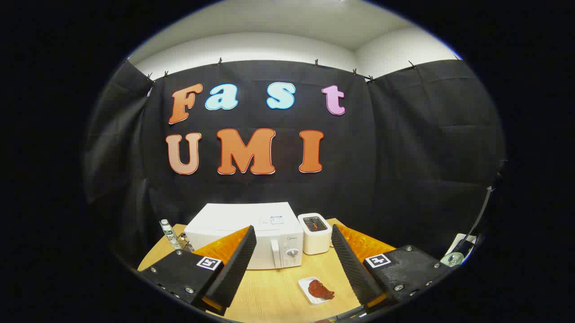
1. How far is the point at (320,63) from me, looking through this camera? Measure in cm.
about 86.1 centimetres
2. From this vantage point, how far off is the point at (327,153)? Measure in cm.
about 90.7 centimetres
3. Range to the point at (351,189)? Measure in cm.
about 96.0 centimetres
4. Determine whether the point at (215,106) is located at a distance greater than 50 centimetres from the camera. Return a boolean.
true
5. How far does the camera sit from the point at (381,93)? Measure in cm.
about 85.6 centimetres
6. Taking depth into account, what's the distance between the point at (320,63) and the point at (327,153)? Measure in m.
about 0.853 metres
